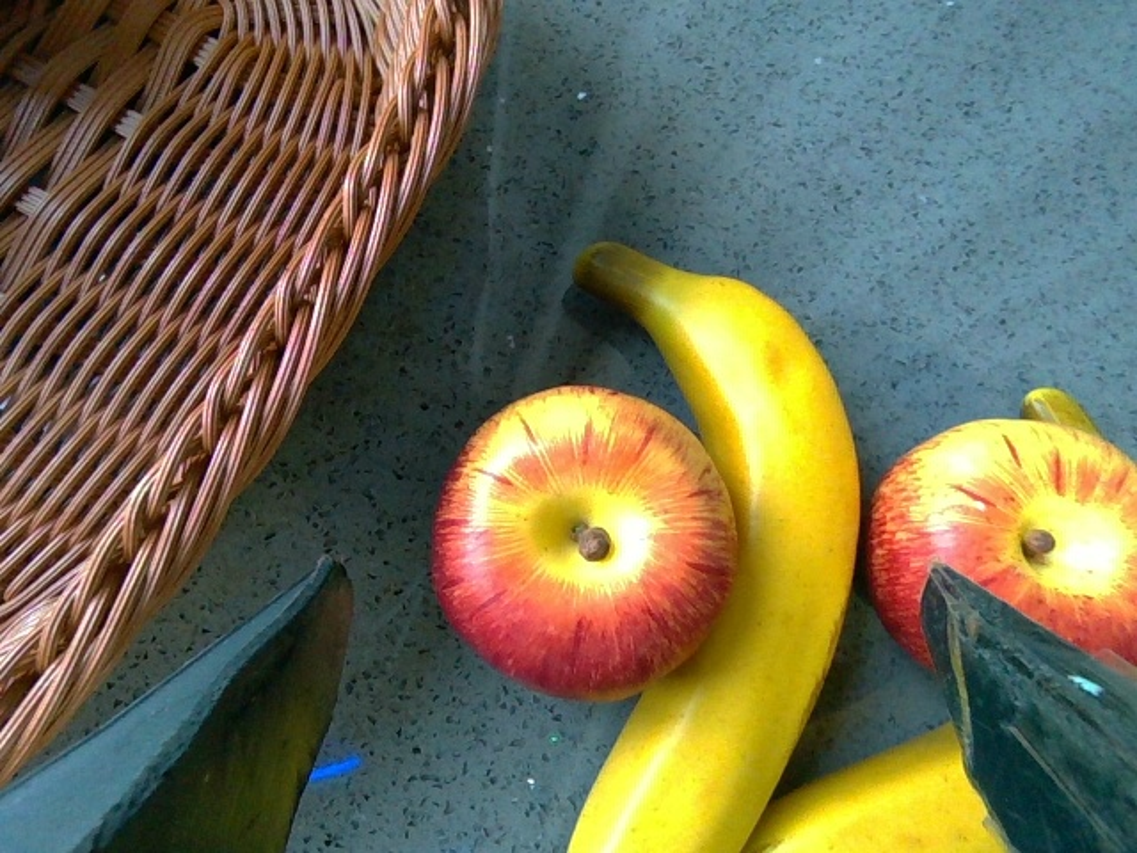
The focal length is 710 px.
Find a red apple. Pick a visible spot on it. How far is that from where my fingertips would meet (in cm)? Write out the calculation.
Where the fingertips would meet: pixel (629, 584), depth ~ 10.2 cm
Red apple: pixel (587, 555), depth ~ 15.1 cm
Ahead = object depth - fingertip depth = 15.1 - 10.2 = 4.9 cm
Right of the fingertips ~ -0.5 cm
Down from the fingertips ~ 0.4 cm
Total distance = sqrt(ahead**2 + right**2 + down**2) = sqrt(4.9**2 + (-0.5)**2 + 0.4**2) = 4.9 cm
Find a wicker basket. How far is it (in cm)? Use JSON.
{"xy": [219, 164], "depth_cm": 20.3}
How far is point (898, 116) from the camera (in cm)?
26.3
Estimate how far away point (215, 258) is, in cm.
20.0
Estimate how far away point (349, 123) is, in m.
0.213
